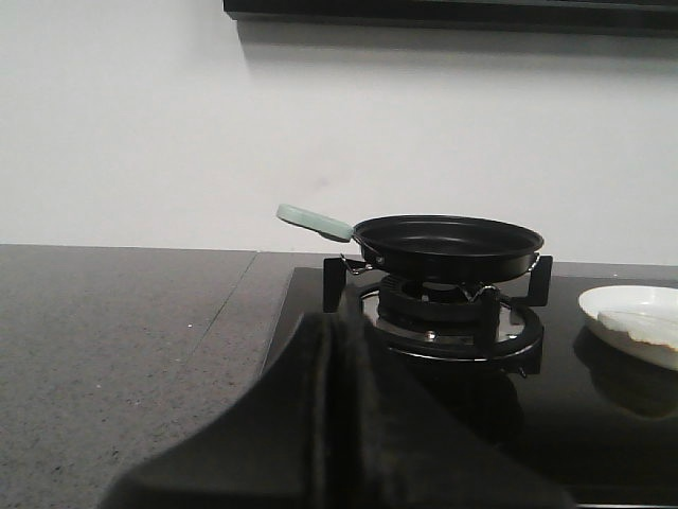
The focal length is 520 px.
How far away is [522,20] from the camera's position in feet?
2.02

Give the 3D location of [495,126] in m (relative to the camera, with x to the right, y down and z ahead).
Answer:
(0.212, -0.142, 0.711)

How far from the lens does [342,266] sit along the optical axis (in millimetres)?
453

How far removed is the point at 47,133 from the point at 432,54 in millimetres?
525

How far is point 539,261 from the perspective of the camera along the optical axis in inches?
19.70

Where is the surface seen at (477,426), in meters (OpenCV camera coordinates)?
(0.084, 0.119, 0.319)

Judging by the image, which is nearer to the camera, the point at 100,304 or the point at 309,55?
the point at 100,304

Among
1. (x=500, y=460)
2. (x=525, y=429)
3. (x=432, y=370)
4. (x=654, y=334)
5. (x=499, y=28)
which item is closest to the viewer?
(x=500, y=460)

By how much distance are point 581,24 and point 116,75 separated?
58.4cm

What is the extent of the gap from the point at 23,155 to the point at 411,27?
544mm

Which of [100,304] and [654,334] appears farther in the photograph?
[100,304]

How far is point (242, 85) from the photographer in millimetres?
691

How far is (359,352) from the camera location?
0.319ft

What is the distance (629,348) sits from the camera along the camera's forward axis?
40.4cm

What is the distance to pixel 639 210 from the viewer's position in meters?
0.74

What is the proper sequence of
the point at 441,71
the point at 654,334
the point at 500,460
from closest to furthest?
the point at 500,460 < the point at 654,334 < the point at 441,71

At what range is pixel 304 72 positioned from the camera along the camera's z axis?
2.260 ft

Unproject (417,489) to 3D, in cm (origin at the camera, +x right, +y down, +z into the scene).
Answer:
(0.8, 2.7, 5.5)

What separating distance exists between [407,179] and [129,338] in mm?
428

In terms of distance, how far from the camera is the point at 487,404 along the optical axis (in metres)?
0.35

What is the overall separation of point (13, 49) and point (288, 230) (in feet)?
1.40

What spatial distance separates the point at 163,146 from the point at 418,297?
435mm
